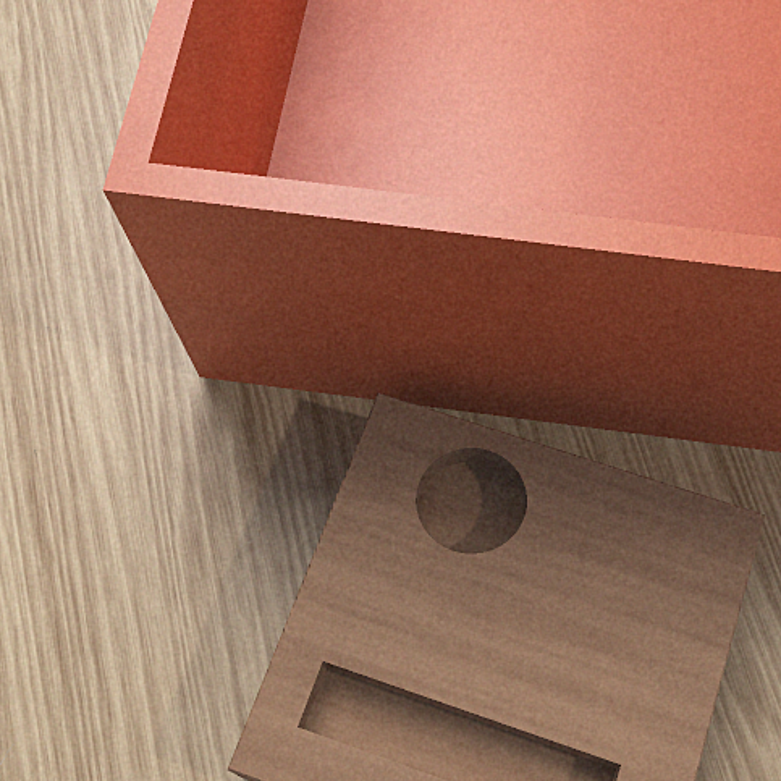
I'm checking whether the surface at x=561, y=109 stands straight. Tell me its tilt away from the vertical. ~90°.
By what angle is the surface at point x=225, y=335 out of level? ~90°.
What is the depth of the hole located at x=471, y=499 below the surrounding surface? ~0.010 m.
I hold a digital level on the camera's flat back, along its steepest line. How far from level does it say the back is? ~24°.
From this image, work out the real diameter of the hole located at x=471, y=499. ~0.028 m.
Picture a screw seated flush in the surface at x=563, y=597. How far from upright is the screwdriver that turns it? ~0°.
